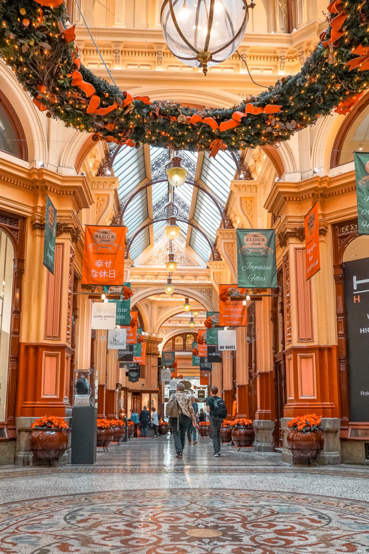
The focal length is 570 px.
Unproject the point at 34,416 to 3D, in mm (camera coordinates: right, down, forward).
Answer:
(-2755, 2571, 10414)

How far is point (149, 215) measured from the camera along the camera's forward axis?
28469 millimetres

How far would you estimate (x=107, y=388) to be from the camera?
2192 centimetres

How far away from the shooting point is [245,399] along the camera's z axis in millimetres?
18719

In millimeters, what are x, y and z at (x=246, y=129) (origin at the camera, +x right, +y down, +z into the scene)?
(740, -1754, 6738)

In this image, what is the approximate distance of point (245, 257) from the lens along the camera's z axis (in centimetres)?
1149

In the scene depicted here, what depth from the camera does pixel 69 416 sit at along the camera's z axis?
11.0 m

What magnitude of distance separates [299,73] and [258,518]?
4.66 m

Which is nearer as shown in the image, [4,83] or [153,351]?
[4,83]

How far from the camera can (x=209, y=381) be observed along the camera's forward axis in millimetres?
32375

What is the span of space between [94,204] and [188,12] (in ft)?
39.0

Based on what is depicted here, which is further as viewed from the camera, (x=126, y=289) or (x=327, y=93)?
(x=126, y=289)

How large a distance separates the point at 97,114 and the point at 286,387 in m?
7.73

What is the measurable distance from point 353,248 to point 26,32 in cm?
796

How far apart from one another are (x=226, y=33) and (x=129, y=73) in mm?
7977

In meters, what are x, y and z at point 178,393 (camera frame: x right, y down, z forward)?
(-0.12, 2.39, 11.65)

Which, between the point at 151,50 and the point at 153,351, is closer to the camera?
the point at 151,50

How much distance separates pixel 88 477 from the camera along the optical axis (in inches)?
309

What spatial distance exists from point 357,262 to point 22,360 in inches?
262

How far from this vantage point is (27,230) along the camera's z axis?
1121 cm

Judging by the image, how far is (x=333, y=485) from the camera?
272 inches

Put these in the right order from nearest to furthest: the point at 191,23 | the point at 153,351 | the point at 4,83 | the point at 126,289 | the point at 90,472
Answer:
the point at 191,23 < the point at 90,472 < the point at 4,83 < the point at 126,289 < the point at 153,351

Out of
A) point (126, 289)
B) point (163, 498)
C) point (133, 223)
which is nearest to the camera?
point (163, 498)
